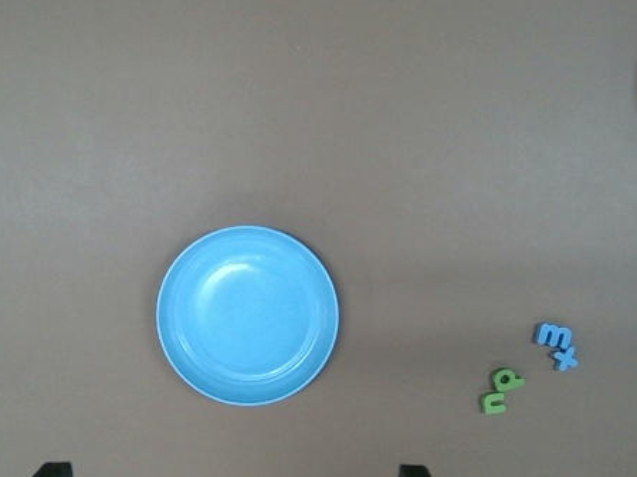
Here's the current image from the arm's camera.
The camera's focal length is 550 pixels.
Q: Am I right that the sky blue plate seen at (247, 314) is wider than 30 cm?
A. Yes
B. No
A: B. No
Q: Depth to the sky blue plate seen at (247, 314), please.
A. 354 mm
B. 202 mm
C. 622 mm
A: C. 622 mm
